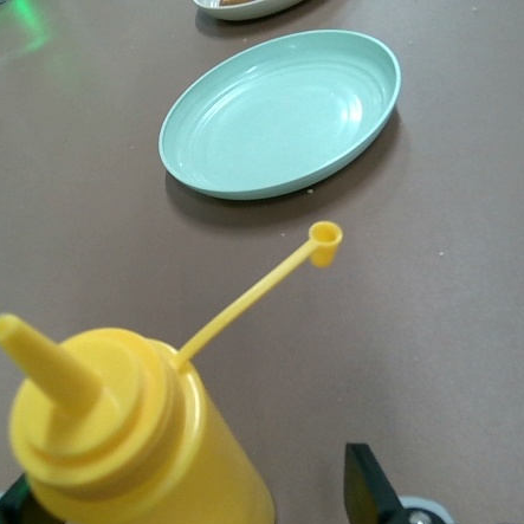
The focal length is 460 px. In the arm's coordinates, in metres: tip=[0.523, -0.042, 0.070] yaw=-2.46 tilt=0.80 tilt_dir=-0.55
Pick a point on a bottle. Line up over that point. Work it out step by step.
Bottle: pixel (142, 455)
Going straight down, the gripper lands at: (215, 452)
Offset right in the picture ~ 0.014 m, after correcting for the viewing angle (in raw pixels, the point is left of the landing spot)
Offset up in the picture ~ -0.022 m
Picture right, in the arm's axes = (cos(yaw), sin(yaw)) = (cos(-2.46), sin(-2.46)) = (-0.777, -0.630)
Picture up, in the arm's axes = (-sin(yaw), cos(yaw)) = (0.630, -0.777)
Move = offset right * picture right + offset up * picture up = 0.014 * (-0.777, -0.630) + (-0.022) * (0.630, -0.777) = (-0.025, 0.008) m
New position = tip + move = (0.523, -0.042) + (-0.025, 0.008) = (0.498, -0.034) m
Length of the move = sqrt((-0.025)**2 + 0.008**2) = 0.026 m
Lined up already (within 0.02 m)? 0.026 >= 0.02, so no
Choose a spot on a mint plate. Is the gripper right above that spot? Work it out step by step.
Mint plate: pixel (284, 112)
Going straight down, the gripper lands at: (215, 452)
Offset right in the picture ~ 0.026 m
Offset up in the picture ~ 0.297 m
Picture right, in the arm's axes = (cos(yaw), sin(yaw)) = (cos(-2.46), sin(-2.46)) = (-0.777, -0.630)
Picture up, in the arm's axes = (-sin(yaw), cos(yaw)) = (0.630, -0.777)
Move = offset right * picture right + offset up * picture up = 0.026 * (-0.777, -0.630) + 0.297 * (0.630, -0.777) = (0.167, -0.247) m
New position = tip + move = (0.523, -0.042) + (0.167, -0.247) = (0.690, -0.289) m
Length of the move = sqrt(0.167**2 + (-0.247)**2) = 0.298 m
Lined up (within 0.02 m)? 0.298 >= 0.02, so no
